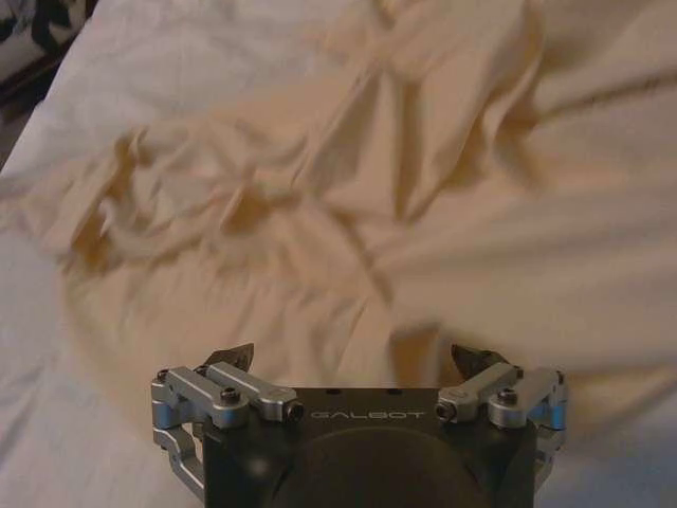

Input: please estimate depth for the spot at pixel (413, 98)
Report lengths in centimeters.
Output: 32.3
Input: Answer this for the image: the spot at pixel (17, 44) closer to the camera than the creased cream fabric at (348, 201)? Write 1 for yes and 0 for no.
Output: 0
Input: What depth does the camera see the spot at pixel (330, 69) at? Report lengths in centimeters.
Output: 43.6
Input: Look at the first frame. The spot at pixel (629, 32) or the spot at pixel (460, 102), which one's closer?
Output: spot at pixel (629, 32)
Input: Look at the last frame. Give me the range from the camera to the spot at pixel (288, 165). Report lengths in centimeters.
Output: 33.8
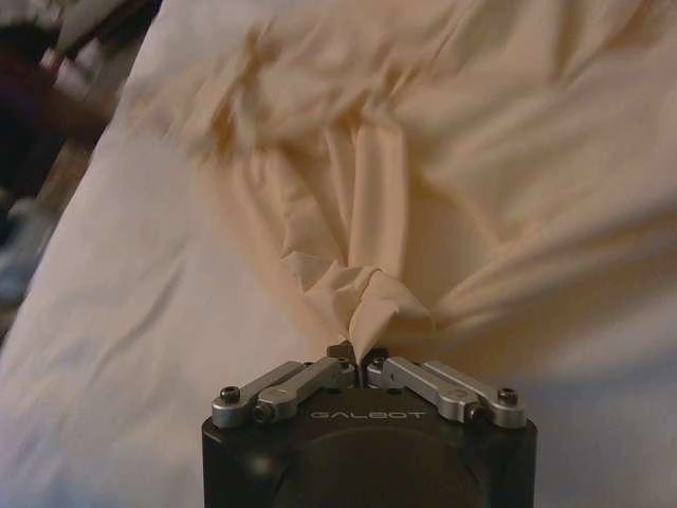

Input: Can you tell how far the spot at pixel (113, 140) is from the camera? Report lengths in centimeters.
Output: 67.1
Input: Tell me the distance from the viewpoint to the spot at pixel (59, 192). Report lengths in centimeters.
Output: 269.4
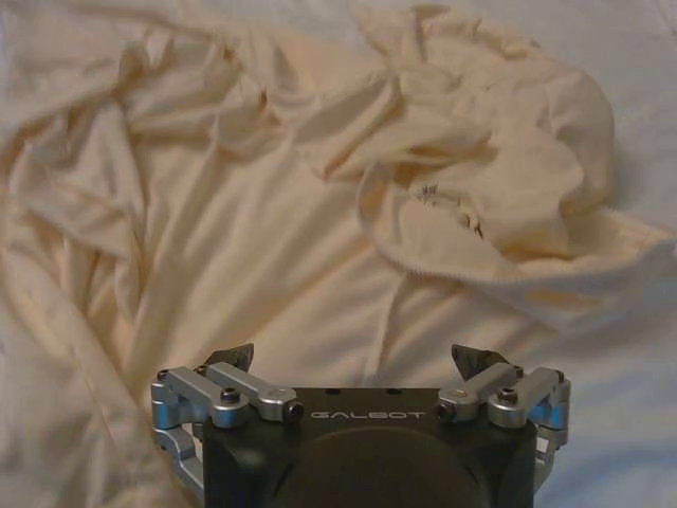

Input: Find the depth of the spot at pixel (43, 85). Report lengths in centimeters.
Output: 45.1
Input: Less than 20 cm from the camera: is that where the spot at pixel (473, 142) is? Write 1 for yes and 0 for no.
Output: 0
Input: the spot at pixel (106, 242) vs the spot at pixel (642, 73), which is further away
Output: spot at pixel (642, 73)
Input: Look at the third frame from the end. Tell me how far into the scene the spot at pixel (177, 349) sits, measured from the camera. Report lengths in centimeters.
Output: 31.3
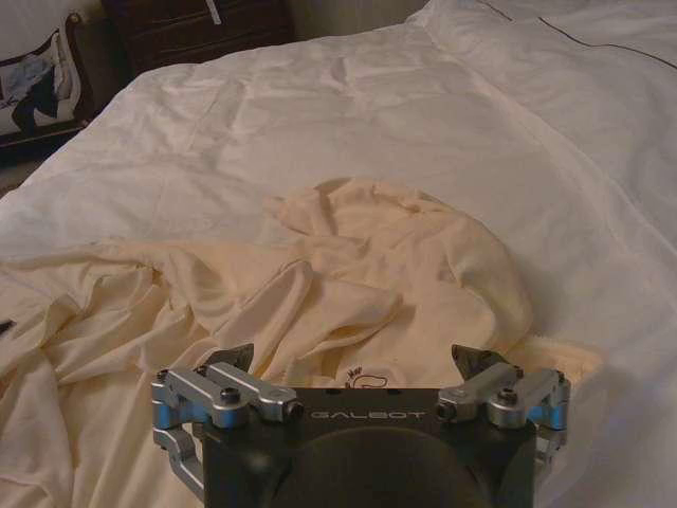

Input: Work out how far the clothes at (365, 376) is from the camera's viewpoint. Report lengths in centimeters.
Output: 34.0
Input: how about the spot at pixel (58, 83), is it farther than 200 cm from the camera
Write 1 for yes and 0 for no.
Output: 1
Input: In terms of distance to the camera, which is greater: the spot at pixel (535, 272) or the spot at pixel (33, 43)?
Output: spot at pixel (33, 43)
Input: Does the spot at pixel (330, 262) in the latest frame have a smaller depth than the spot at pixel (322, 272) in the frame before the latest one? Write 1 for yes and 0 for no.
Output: 0
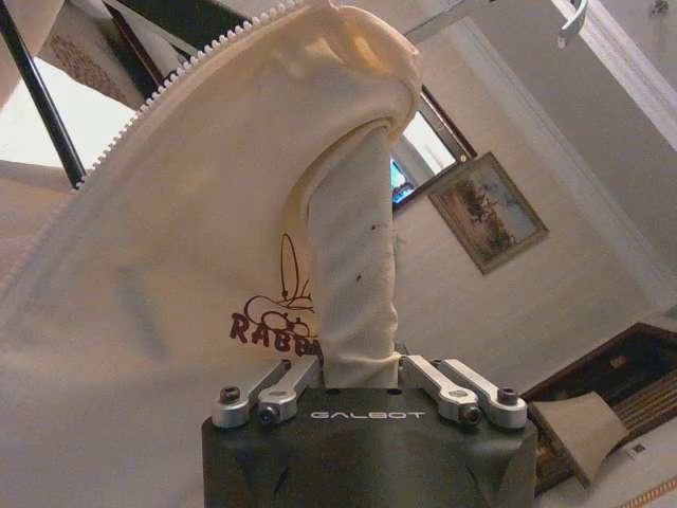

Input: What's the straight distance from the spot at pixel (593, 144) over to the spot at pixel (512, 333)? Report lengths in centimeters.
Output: 158.2
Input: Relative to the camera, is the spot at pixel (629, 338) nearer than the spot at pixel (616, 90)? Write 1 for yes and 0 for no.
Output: 0
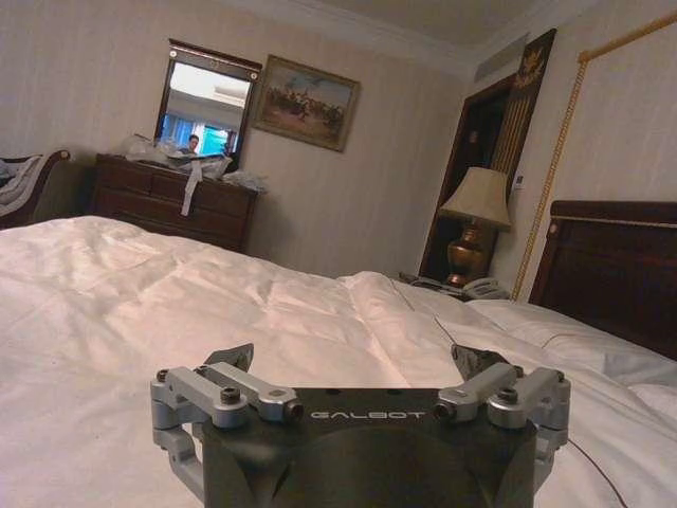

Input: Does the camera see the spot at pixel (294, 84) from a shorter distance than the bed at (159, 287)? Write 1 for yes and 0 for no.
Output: 0
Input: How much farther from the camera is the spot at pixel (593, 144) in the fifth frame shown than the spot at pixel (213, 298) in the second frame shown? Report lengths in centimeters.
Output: 265.3
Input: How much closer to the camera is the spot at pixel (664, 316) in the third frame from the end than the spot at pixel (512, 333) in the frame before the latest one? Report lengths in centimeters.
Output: 308.2
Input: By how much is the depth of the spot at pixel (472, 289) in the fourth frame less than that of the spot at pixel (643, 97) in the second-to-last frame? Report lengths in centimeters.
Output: 196.1
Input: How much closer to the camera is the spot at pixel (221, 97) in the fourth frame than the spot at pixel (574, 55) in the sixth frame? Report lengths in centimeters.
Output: 115.5
